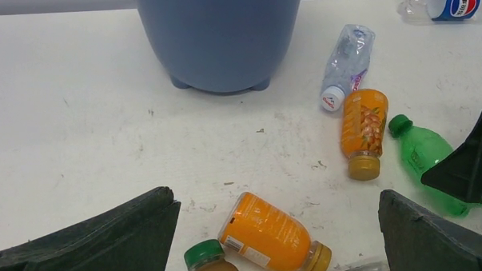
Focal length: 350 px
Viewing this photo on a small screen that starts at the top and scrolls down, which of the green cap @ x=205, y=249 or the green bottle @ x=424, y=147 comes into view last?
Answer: The green cap
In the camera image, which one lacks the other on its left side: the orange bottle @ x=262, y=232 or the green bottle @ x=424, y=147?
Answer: The orange bottle
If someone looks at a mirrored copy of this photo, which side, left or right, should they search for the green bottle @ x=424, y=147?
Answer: Left
